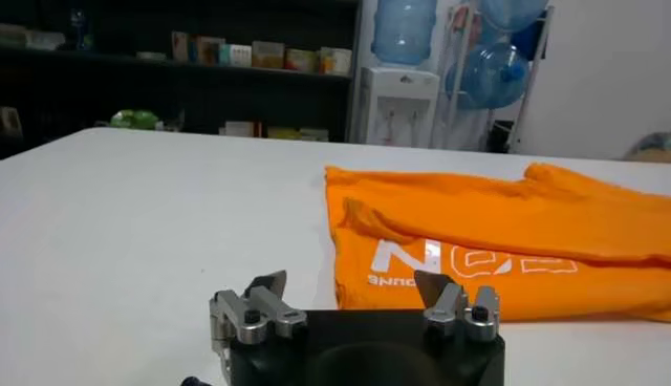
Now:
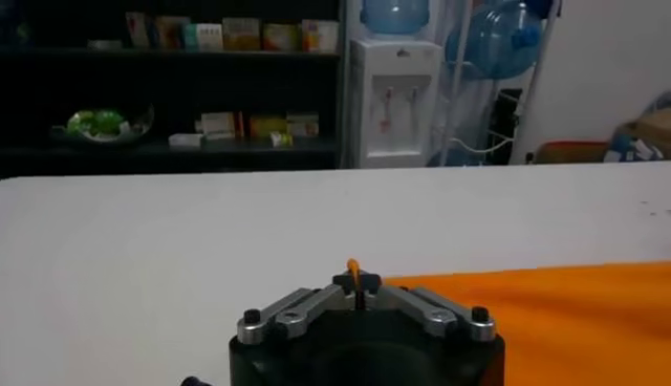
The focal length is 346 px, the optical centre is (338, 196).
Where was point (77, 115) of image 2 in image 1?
[119, 113]
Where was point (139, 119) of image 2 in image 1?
[172, 122]
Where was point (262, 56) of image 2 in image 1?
[284, 73]
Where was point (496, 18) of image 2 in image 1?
[488, 55]
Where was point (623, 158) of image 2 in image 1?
hidden
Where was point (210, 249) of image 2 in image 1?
[244, 170]
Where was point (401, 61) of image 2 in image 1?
[403, 85]
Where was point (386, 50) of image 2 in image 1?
[391, 76]
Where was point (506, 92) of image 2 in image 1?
[500, 123]
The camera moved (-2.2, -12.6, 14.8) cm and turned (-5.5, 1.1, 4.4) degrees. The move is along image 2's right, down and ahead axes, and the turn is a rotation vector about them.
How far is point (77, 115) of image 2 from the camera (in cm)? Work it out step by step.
Match in image 1: (119, 113)
Lens distortion: small
Corrected for the turn = (119, 113) rotated by (5.5, -1.1, -4.4) degrees = (96, 94)
Disparity in y = 94 - 115 = -21 px
Pixels from centre = 94 - 196 = -102 px
Depth = (focal length * move down - pixels from centre * move ahead) / disparity = (346 * (-12.6) - (-102) * 14.8) / (-21) = (-4359.6 - (-1509.6)) / (-21) = -2850 / (-21) = 135.7 cm
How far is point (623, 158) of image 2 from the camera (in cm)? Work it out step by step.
Match in image 1: hidden, so can't triangulate
Depth: about 171.4 cm
